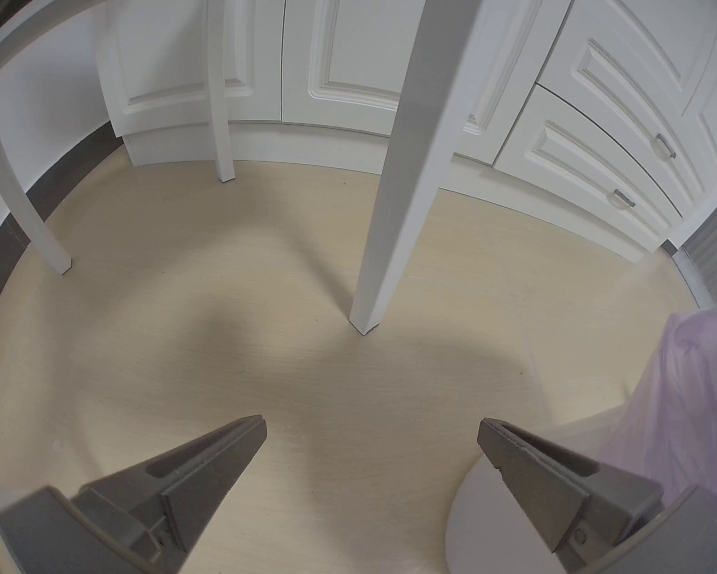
range to pixel (547, 165): 37 centimeters
pixel (404, 465) range from camera: 17 centimeters
front-most of pixel (538, 403), pixel (559, 461): pixel (559, 461)
